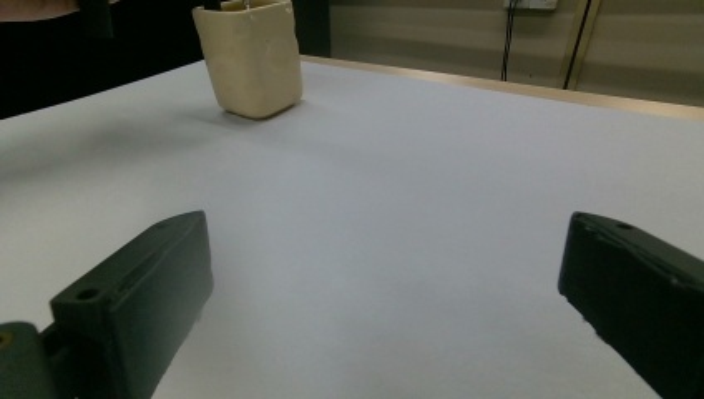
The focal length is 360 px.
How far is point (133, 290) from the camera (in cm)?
6.1
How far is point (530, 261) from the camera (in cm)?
20.2
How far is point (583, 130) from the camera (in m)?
0.324
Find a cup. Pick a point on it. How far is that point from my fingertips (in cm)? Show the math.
Where the fingertips would meet: at (379, 219), depth ≈ 11.2 cm
Cup: at (251, 57), depth ≈ 35.2 cm
Ahead = object depth − fingertip depth = 35.2 − 11.2 = 24.0 cm
Right of the fingertips ≈ -10.6 cm
Down from the fingertips ≈ -14.5 cm
Total distance = √(ahead² + right² + down²) = √(24.0² + (-10.6)² + (-14.5)²) = 30.0 cm
